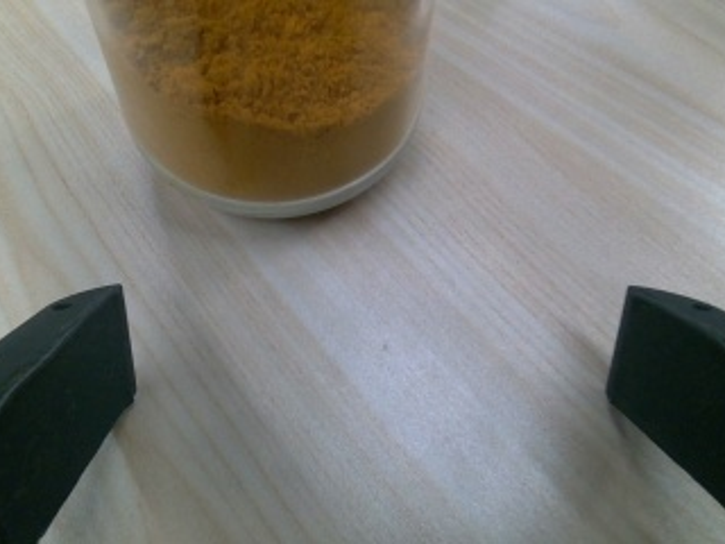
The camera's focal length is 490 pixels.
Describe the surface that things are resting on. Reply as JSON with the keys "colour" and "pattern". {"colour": "pale beige-grey", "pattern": "wood grain"}
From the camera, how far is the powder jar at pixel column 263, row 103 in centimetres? 12.2 cm.
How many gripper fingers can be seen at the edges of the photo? Two gripper fingers can be seen.
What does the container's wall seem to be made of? It seems to be made of clear plastic or glass.
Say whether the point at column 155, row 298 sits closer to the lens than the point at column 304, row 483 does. No.
